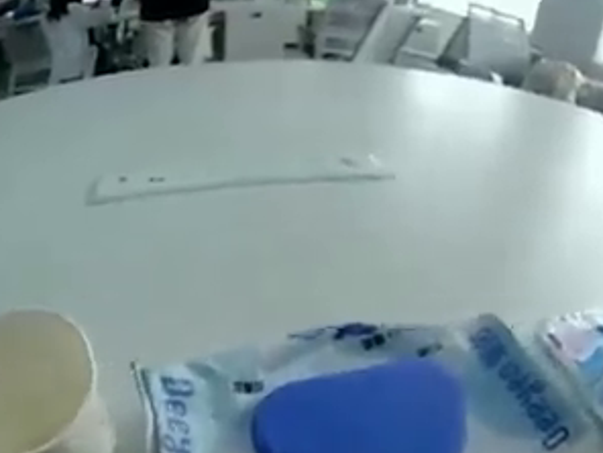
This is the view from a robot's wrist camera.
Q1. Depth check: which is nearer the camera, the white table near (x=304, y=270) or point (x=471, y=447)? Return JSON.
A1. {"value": "point (x=471, y=447)"}

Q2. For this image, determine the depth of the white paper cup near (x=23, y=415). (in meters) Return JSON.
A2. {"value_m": 0.152}

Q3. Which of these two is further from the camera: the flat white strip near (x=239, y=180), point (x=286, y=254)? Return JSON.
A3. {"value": "flat white strip near (x=239, y=180)"}

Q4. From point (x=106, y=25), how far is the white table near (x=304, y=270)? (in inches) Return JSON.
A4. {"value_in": 116.9}

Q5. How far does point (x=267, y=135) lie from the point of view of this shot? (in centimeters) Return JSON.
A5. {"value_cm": 51.4}

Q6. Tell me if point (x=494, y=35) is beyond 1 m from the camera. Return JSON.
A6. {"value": true}

